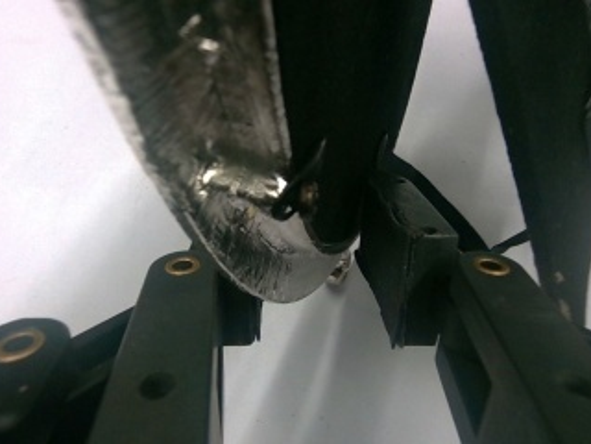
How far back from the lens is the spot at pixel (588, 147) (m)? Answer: 0.097 metres.
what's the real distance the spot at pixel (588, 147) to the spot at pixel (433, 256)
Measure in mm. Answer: 53 millimetres.
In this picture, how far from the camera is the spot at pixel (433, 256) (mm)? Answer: 79 millimetres.
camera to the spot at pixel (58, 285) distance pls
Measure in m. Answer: 0.138 metres.
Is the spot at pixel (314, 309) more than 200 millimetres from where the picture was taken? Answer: No.
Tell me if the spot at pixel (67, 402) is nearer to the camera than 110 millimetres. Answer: Yes.
